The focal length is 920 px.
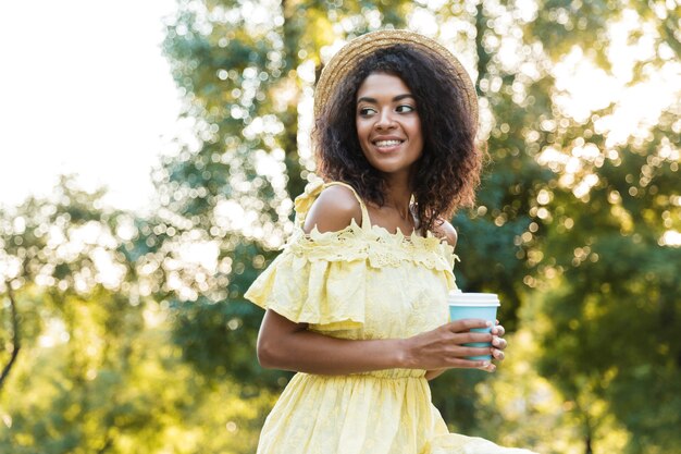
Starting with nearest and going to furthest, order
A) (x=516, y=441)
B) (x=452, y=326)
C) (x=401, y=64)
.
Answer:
(x=452, y=326) < (x=401, y=64) < (x=516, y=441)

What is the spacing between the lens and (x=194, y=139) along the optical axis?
16.0 meters

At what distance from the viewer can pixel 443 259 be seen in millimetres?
2945

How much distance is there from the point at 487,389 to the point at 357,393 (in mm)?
17478

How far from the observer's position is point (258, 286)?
2.63m

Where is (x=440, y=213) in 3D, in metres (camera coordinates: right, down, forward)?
(0.33, -0.04, 3.06)

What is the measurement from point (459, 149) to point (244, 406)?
2316 centimetres

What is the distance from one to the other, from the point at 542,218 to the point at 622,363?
12.0 feet

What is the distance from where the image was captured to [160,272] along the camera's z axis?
643 inches

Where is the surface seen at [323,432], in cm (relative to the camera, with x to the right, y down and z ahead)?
(-5, 58, 261)

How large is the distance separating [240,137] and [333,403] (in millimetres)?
13330

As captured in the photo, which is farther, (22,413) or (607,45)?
(22,413)

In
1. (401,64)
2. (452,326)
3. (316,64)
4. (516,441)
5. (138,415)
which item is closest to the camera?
(452,326)

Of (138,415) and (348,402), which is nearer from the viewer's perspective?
(348,402)

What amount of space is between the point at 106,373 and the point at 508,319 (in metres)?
11.7

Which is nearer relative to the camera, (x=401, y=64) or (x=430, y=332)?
(x=430, y=332)

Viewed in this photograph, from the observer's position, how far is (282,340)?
2604mm

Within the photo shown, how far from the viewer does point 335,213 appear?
2.64 metres

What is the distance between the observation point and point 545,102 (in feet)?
56.5

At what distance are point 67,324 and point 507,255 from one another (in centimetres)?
1345

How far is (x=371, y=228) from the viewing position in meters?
2.71

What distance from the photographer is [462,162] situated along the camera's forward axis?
304 cm

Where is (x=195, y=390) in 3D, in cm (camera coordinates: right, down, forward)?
(-372, 418, 2367)
